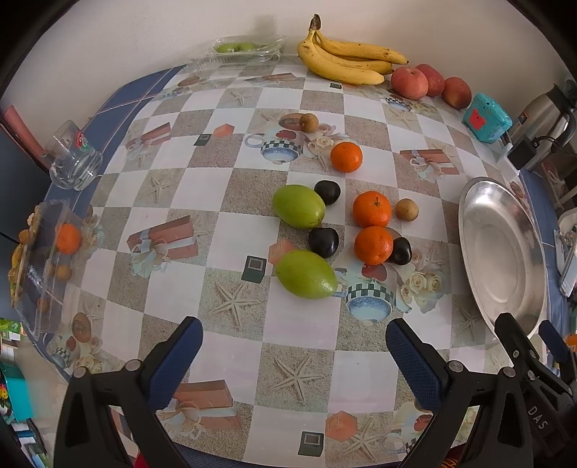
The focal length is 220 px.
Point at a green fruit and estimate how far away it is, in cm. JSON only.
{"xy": [305, 275], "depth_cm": 17.3}
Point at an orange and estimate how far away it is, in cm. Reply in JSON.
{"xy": [373, 242], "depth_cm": 18.2}
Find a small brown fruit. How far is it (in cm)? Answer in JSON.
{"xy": [405, 210], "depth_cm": 20.8}
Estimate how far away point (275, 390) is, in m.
0.171
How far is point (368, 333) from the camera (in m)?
0.188
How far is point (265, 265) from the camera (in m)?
0.208
